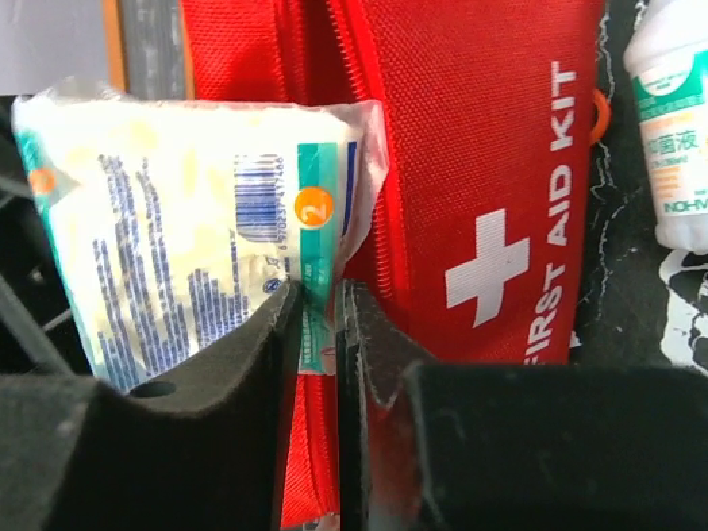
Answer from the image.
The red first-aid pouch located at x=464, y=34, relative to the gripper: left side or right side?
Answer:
right
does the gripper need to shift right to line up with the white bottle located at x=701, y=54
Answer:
yes
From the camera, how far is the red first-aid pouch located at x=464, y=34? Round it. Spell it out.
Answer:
thirteen centimetres
